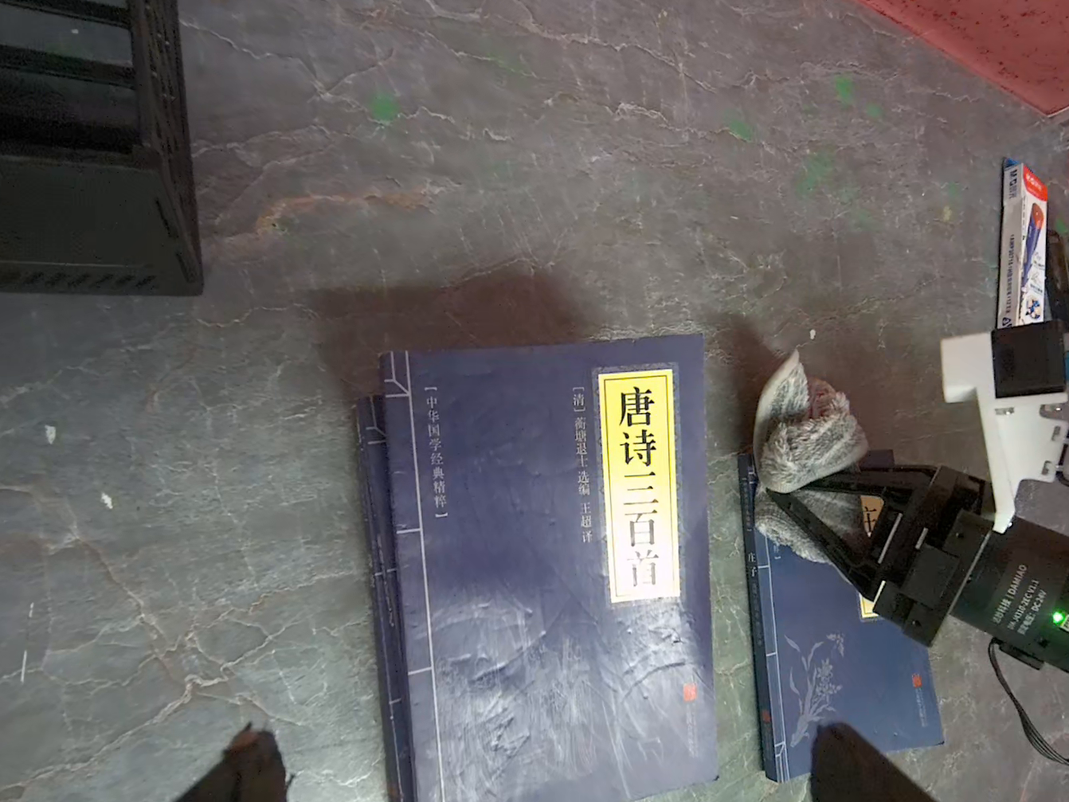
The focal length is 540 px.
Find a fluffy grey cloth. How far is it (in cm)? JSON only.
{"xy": [807, 436], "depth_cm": 30.3}
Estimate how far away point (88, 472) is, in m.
0.201
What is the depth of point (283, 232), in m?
0.239
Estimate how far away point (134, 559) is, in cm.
20.4
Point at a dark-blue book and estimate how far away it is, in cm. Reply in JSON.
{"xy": [542, 445], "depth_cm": 22.1}
